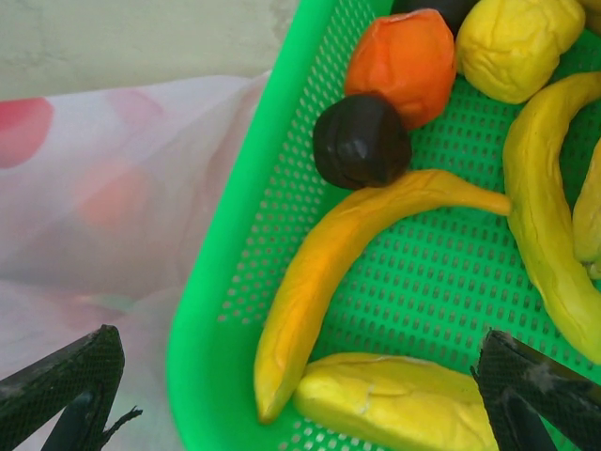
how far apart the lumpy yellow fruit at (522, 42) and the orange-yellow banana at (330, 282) ~18cm.
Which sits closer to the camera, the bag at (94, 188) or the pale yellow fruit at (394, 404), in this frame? The pale yellow fruit.
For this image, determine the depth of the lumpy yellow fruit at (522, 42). ~22cm.
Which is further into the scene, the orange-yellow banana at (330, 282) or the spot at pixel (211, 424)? The orange-yellow banana at (330, 282).
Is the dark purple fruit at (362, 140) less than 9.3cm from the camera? No.
